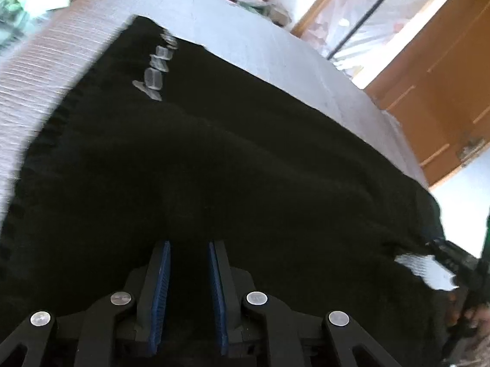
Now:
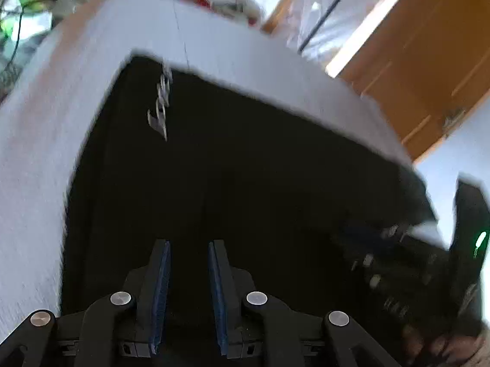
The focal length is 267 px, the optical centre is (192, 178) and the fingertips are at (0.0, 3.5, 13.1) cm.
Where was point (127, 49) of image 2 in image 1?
[131, 14]
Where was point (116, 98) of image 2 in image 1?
[105, 56]
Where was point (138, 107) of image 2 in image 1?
[130, 68]
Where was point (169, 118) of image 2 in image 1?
[166, 84]
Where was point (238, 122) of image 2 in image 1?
[246, 103]
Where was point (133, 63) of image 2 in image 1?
[131, 23]
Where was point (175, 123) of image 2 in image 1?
[172, 91]
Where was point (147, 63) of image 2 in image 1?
[147, 25]
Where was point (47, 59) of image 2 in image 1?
[49, 24]
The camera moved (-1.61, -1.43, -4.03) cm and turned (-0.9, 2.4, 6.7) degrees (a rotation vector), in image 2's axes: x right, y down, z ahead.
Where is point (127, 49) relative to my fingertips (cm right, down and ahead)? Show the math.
In image 1: (131, 14)
Lens distortion: too large to triangulate
Depth ≈ 27.6 cm
Right of the camera ≈ -7.4 cm
Down from the camera ≈ -14.8 cm
Offset = (right, down, depth) - fingertips = (-7.4, -14.8, 27.6) - (0.0, 3.5, 13.1) = (-7.4, -18.3, 14.5) cm
If I closed now, would that point be between the fingertips? no
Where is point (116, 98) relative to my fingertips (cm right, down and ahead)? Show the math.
In image 1: (105, 56)
Lens distortion: too large to triangulate
Depth ≈ 19.9 cm
Right of the camera ≈ -6.0 cm
Down from the camera ≈ -6.3 cm
Offset = (right, down, depth) - fingertips = (-6.0, -6.3, 19.9) - (0.0, 3.5, 13.1) = (-6.0, -9.8, 6.8) cm
If I closed now, would that point be between the fingertips? no
